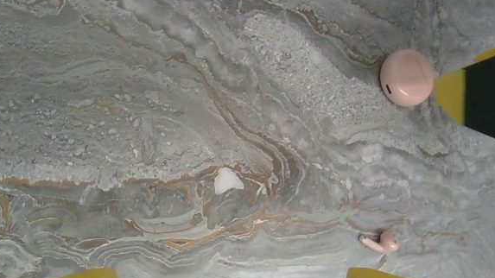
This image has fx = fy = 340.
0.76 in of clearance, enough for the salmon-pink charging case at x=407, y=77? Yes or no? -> No
